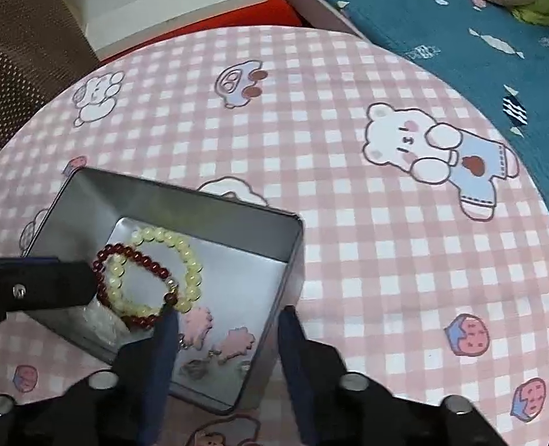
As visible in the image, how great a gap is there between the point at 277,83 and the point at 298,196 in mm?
122

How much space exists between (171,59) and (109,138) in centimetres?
11.4

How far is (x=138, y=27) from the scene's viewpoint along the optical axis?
97.2 cm

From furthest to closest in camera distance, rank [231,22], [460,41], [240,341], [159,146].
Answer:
[231,22] > [460,41] > [159,146] > [240,341]

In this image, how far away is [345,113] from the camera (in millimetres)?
277

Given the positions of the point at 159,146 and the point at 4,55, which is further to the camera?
the point at 4,55

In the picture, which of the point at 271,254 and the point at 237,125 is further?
the point at 237,125

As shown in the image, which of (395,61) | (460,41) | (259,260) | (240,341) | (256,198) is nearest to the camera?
(240,341)

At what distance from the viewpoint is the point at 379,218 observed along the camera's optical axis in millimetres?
231

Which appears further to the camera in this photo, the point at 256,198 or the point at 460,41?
the point at 460,41

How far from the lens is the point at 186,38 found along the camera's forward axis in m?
0.354

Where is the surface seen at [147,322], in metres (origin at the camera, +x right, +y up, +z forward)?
(-0.076, -0.061, 0.202)

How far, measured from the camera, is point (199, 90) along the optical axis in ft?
1.008

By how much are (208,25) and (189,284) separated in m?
1.043

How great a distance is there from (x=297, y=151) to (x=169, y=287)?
136 millimetres

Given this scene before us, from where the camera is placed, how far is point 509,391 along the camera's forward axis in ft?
0.546

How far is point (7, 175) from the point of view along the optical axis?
0.952 feet

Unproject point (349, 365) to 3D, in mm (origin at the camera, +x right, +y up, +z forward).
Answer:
(45, -81, 189)

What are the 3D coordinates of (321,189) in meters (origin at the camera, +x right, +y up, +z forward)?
(0.033, 0.023, 0.244)

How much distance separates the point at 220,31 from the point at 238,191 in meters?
0.220

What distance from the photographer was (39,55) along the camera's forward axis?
0.593 meters

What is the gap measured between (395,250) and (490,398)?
11.6 centimetres

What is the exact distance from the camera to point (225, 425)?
0.177 metres
